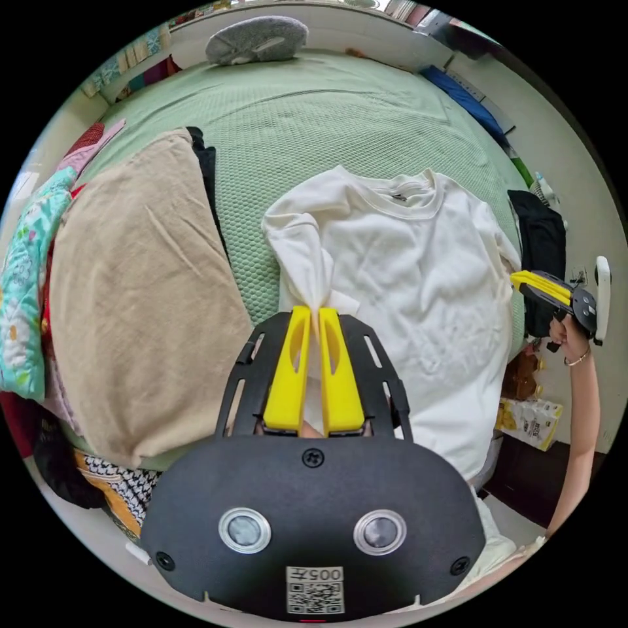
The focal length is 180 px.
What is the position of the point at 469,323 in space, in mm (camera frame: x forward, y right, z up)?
(230, 238, -10)

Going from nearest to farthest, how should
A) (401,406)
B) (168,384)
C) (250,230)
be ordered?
(401,406)
(168,384)
(250,230)

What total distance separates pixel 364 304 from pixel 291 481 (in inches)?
7.53

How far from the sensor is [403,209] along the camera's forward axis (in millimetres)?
221

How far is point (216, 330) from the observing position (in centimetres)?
13.9

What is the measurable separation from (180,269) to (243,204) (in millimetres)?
116

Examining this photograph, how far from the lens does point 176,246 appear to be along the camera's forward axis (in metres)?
0.119

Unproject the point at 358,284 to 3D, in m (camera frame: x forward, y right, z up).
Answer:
(0.209, 0.047, 0.038)

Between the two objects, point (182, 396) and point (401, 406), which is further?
point (182, 396)

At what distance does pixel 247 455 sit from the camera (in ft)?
0.149

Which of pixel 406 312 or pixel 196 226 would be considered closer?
pixel 196 226

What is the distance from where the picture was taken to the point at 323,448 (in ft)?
0.161

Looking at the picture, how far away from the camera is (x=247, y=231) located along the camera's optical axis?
0.187 metres

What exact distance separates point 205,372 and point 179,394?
3.5cm

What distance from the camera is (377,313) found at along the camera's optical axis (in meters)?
0.212

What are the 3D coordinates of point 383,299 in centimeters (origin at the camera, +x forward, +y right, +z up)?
(21.2, 7.9, 2.2)

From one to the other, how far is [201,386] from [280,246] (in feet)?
0.475

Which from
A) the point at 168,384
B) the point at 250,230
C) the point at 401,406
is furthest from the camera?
the point at 250,230

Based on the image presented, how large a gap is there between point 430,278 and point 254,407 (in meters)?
0.255

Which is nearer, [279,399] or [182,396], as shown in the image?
[279,399]

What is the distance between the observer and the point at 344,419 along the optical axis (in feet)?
0.208

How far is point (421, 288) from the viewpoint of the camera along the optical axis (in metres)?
0.218

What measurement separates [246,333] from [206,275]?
6.0cm
